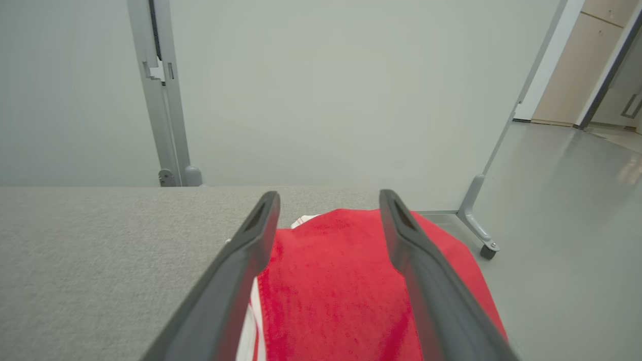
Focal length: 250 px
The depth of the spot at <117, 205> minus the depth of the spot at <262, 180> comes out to -413 millimetres.
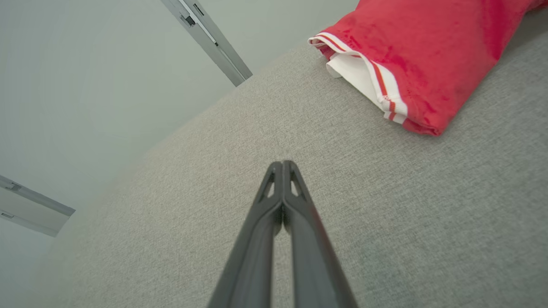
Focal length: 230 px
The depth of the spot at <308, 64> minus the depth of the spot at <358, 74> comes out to 94 millimetres.
